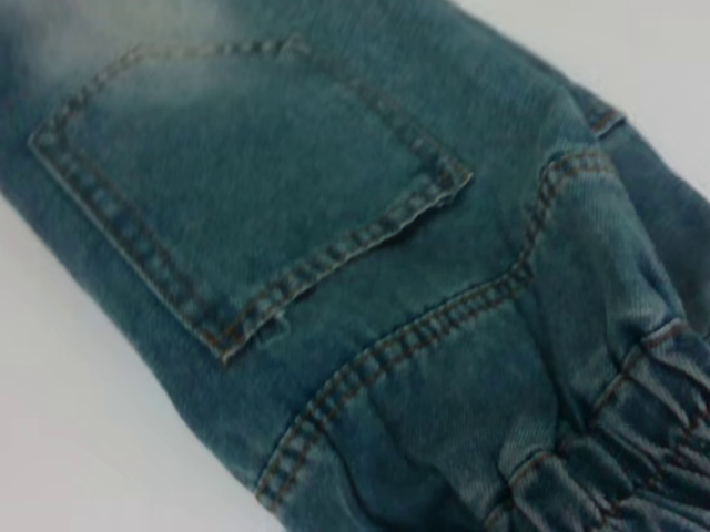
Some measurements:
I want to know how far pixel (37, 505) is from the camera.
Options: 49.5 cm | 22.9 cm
22.9 cm

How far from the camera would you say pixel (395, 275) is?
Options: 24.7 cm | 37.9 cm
24.7 cm

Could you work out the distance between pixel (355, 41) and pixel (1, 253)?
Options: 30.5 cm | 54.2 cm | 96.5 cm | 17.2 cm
17.2 cm

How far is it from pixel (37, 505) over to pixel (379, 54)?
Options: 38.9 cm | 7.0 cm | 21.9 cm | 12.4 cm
21.9 cm

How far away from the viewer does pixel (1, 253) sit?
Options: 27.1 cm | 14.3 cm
27.1 cm

